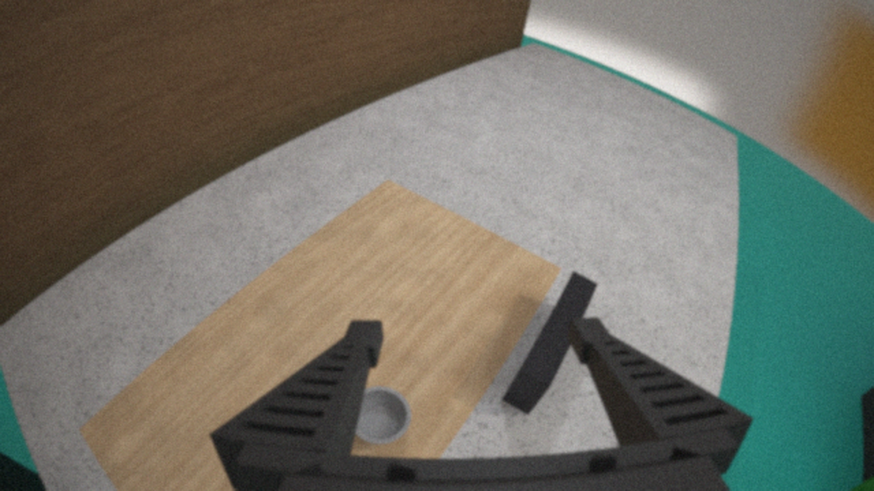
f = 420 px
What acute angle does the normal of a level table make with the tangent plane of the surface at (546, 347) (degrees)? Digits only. 90
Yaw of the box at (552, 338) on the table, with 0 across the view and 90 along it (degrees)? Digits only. 57
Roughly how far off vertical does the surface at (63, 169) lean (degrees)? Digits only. 0
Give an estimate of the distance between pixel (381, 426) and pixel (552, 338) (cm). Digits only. 19
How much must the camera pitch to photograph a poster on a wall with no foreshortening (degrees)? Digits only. 44
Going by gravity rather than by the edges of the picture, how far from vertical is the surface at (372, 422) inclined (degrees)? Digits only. 90
